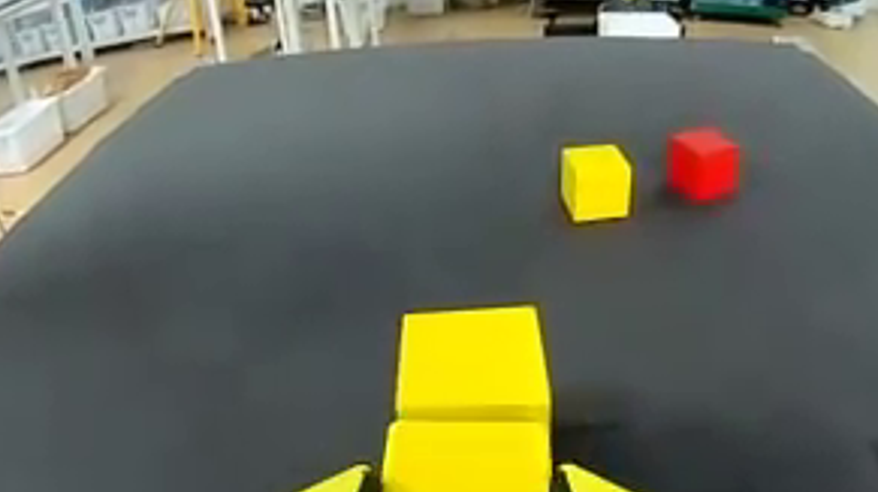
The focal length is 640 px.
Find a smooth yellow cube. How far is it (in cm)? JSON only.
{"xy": [472, 363], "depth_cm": 12.6}
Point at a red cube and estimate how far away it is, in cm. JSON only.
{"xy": [704, 161], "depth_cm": 33.9}
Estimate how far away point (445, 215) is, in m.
0.35
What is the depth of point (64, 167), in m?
2.33
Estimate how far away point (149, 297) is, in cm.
29.8
